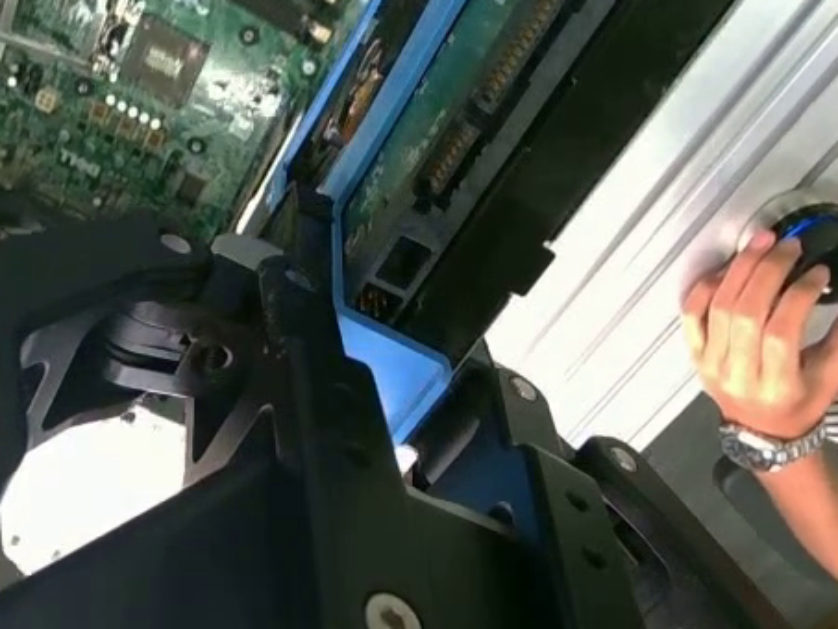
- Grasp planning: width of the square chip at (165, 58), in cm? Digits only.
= 4.3
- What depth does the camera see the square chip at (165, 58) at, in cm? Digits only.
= 42.7
